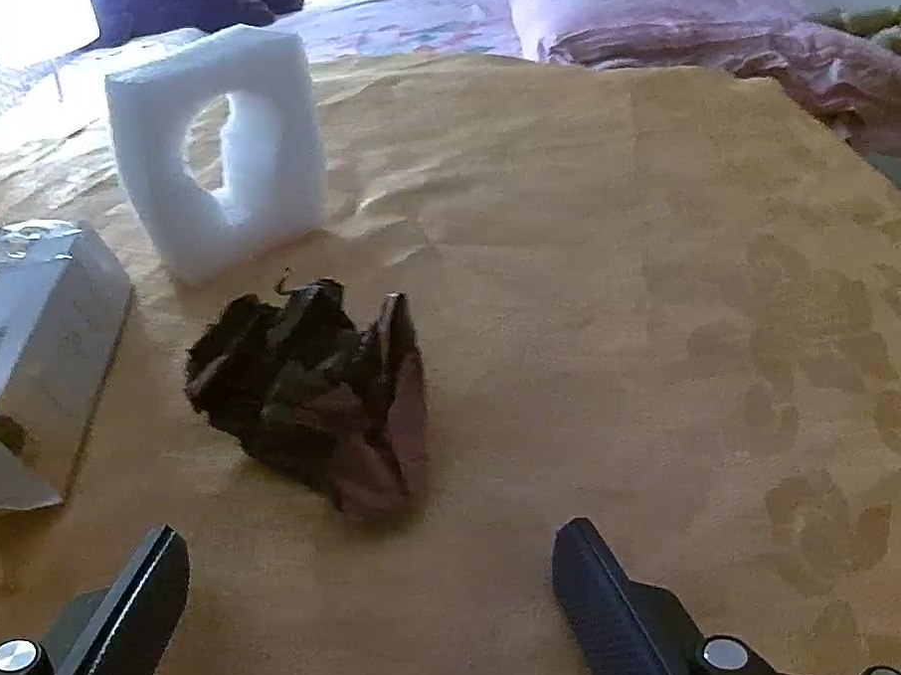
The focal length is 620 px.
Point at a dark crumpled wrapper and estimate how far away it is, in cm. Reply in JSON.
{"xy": [314, 385], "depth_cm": 12.2}
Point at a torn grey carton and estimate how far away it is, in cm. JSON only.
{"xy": [28, 371], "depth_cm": 14.4}
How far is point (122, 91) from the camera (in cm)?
16.5
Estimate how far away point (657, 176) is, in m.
0.233
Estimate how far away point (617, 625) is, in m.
0.083
